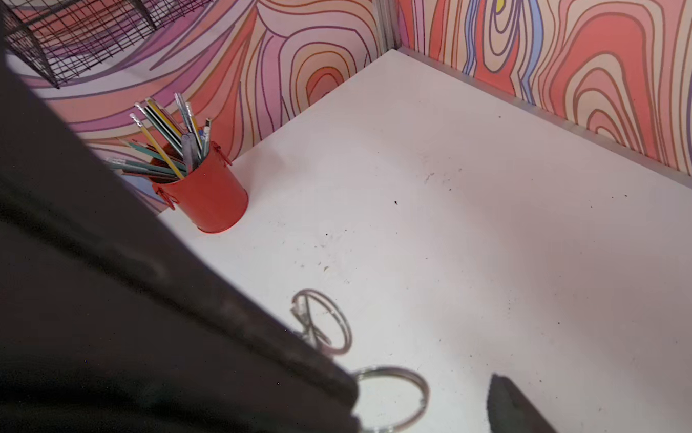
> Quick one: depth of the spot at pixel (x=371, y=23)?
about 73.8 cm
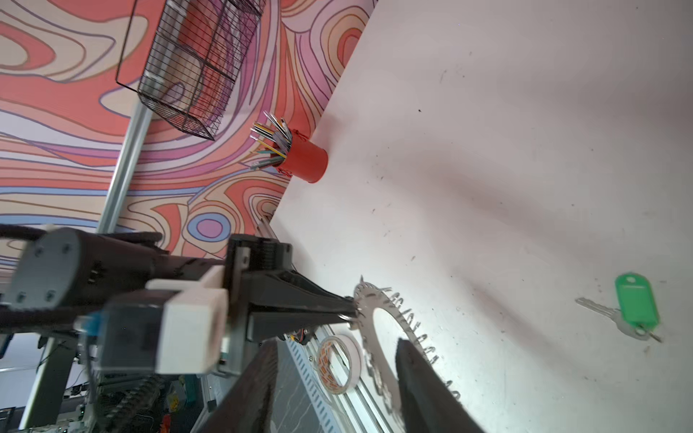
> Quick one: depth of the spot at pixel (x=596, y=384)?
about 24.7 cm
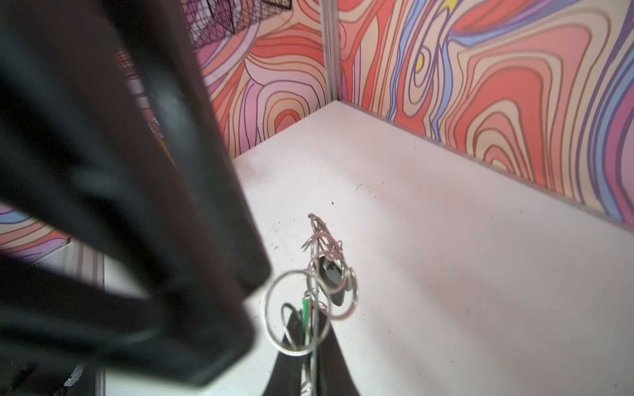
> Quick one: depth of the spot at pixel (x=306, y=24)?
about 59.9 cm
